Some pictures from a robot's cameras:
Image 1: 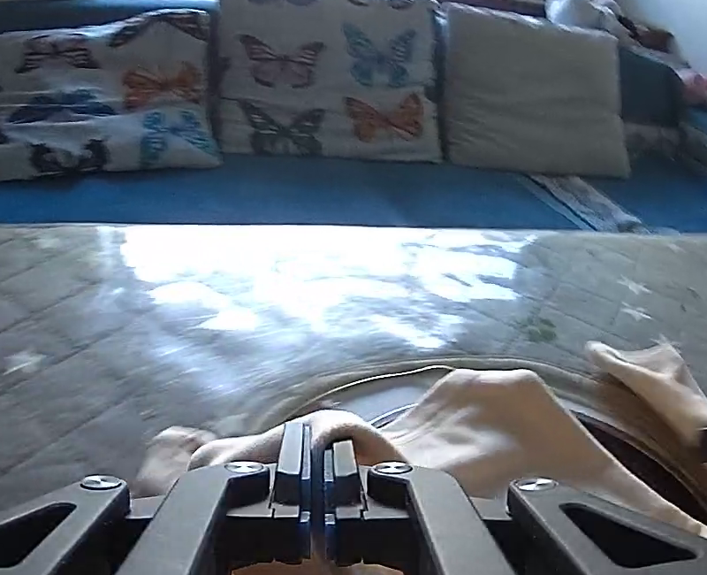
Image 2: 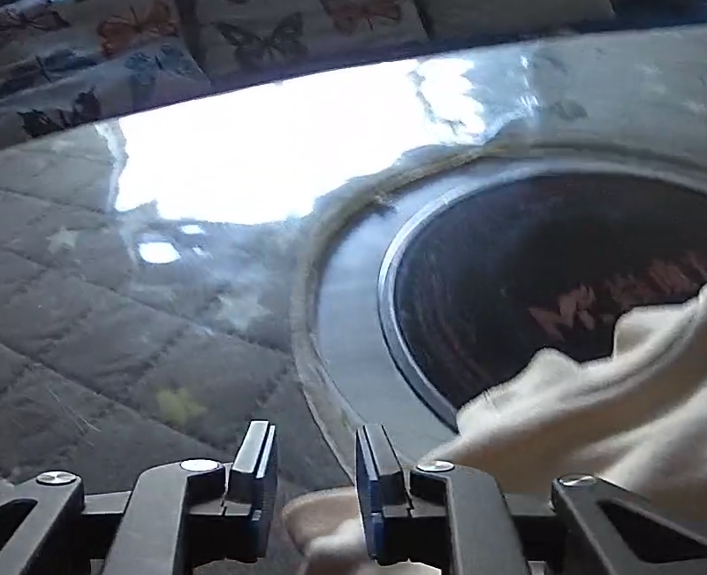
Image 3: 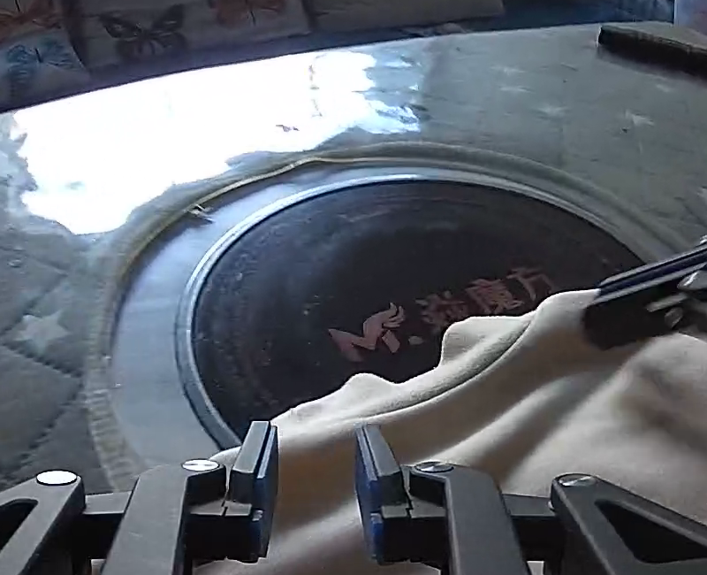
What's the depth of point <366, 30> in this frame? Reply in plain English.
I'd say 1.75 meters.
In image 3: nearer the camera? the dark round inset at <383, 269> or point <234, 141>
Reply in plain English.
The dark round inset at <383, 269> is closer.
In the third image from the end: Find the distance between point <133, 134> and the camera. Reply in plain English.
I'd say 1.47 meters.
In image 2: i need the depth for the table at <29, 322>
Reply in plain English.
Looks like 0.30 meters.
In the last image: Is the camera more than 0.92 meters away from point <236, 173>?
No
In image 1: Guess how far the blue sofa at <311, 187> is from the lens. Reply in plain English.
It's about 1.53 meters away.
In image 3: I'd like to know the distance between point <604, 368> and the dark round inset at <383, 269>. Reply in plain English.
Just about 0.13 meters.
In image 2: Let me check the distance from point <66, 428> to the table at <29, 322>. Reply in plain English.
The distance is about 0.08 meters.
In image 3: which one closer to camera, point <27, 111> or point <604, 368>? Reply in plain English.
Closer: point <604, 368>
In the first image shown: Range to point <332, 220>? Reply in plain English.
Point <332, 220> sits about 1.39 meters away.
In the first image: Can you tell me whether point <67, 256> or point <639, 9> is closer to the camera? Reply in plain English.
Point <67, 256> is closer to the camera.
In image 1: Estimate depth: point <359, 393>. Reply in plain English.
0.39 meters.
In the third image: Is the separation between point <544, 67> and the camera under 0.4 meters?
No
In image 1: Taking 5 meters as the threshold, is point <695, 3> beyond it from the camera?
No
